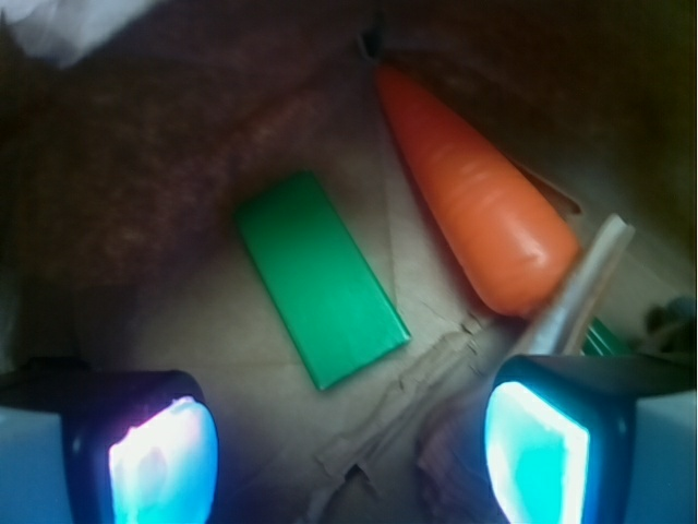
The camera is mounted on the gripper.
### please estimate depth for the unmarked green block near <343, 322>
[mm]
101mm

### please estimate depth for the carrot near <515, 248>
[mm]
91mm

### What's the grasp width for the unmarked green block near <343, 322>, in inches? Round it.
1in

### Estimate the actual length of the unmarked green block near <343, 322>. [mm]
61mm

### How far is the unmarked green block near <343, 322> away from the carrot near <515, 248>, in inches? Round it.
2in

